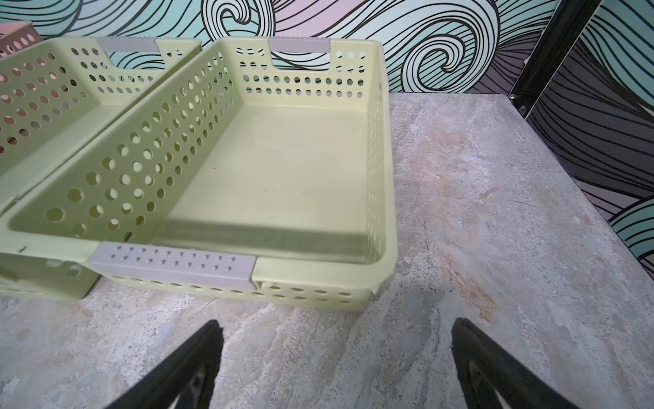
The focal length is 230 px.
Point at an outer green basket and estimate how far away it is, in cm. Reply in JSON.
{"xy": [230, 193], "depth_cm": 23.6}
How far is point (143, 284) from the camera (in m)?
0.169
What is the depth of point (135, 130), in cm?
18.4
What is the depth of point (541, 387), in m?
0.064
